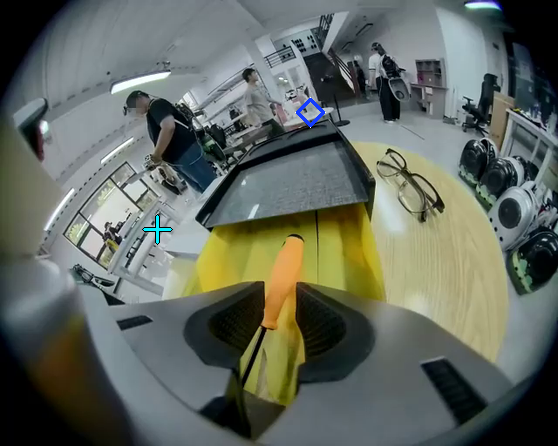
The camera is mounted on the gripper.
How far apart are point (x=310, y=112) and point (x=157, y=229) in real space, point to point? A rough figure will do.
6 feet
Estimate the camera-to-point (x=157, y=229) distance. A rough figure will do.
4 feet
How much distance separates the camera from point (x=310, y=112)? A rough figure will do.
3 feet
